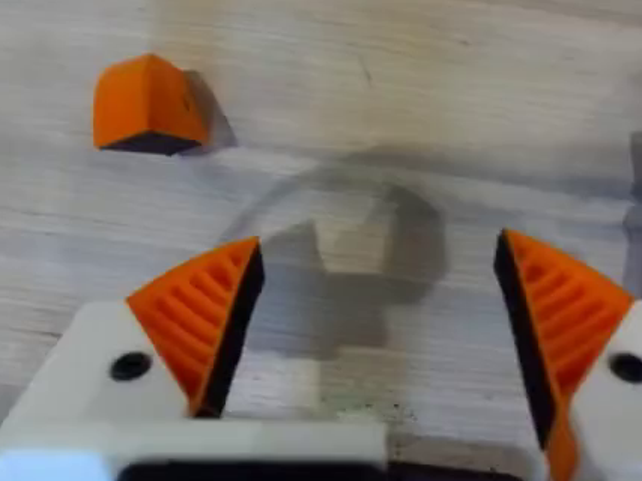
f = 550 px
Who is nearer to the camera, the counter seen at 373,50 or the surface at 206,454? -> the surface at 206,454
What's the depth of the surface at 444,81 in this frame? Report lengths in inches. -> roughly 10.8 in
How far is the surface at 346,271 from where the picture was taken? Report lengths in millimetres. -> roughly 288 mm
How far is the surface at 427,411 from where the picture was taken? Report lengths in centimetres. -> roughly 29.5 cm
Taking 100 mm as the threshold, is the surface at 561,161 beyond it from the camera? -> yes
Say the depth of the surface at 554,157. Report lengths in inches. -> roughly 10.8 in
